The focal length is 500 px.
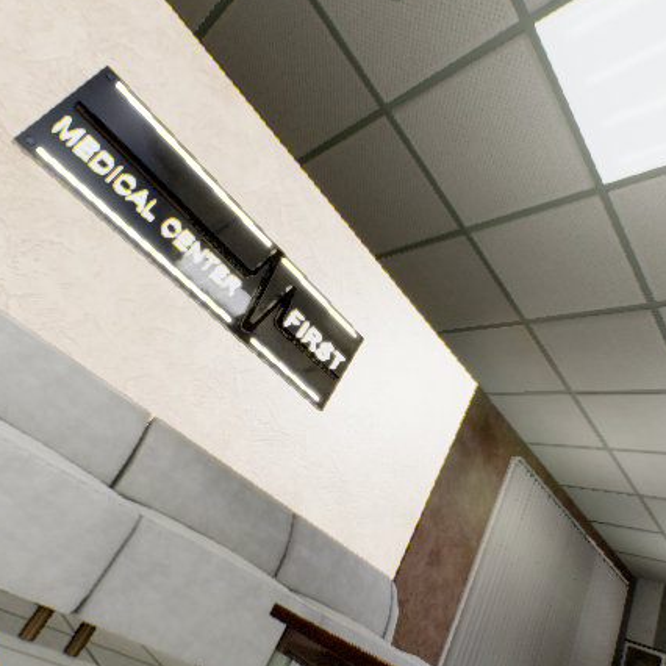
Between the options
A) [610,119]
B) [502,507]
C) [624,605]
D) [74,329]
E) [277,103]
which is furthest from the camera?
[624,605]

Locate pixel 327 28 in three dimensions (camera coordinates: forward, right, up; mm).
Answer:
(3110, -6, 1745)

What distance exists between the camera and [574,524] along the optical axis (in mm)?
6076

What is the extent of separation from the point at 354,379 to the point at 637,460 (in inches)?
125

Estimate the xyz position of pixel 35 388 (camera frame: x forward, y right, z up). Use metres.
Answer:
(2.61, -1.45, -0.29)

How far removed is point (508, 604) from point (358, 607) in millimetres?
2444

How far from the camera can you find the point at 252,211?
12.5ft

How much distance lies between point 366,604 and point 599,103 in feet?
11.9

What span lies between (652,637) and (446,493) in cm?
500

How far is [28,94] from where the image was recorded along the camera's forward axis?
3035 millimetres

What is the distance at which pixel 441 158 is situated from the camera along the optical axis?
334 cm

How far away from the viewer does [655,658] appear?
20.9ft

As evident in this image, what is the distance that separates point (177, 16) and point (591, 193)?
2.91m

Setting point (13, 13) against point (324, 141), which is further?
point (324, 141)

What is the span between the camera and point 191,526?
2938mm

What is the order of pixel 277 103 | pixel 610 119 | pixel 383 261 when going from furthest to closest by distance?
pixel 383 261
pixel 277 103
pixel 610 119

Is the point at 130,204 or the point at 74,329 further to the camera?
the point at 130,204

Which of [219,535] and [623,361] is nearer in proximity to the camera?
[219,535]

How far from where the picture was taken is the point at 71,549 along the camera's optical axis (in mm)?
2037

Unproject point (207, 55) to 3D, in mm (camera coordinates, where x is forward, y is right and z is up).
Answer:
(3725, -828, 1868)

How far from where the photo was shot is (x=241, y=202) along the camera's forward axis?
3.75 metres

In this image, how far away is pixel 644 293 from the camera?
3.29 m

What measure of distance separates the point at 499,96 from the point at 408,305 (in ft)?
7.08
